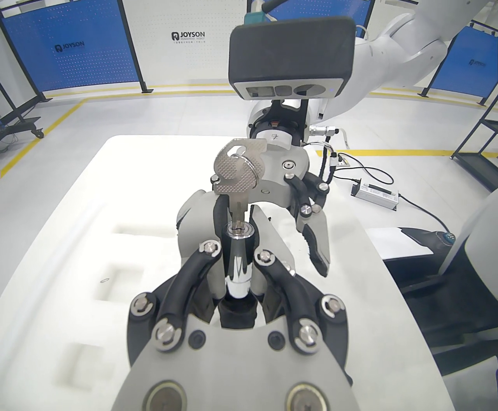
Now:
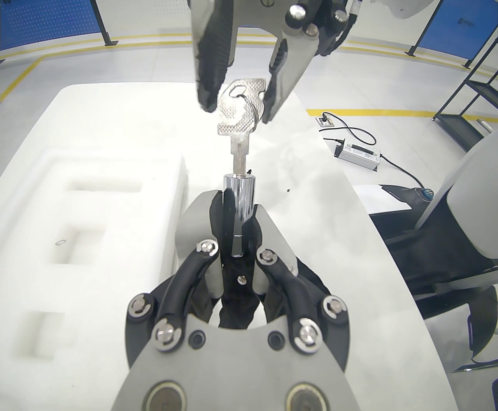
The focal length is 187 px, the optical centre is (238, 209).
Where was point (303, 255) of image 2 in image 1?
hidden
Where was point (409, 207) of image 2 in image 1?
[430, 251]
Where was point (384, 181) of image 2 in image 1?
[404, 222]
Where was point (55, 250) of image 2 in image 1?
[99, 287]
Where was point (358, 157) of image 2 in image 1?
[375, 196]
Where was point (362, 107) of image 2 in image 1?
[377, 147]
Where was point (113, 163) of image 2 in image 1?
[152, 210]
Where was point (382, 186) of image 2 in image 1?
[401, 228]
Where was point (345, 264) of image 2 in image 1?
[361, 315]
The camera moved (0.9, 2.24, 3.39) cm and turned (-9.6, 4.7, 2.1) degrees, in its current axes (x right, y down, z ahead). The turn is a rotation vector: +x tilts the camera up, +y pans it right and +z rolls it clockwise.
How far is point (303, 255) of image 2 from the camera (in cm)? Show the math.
In image 1: hidden, so can't triangulate
Estimated depth ≈ 25.2 cm
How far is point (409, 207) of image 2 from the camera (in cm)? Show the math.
In image 1: (430, 251)
Lens distortion: too large to triangulate
Estimated depth ≈ 61.1 cm
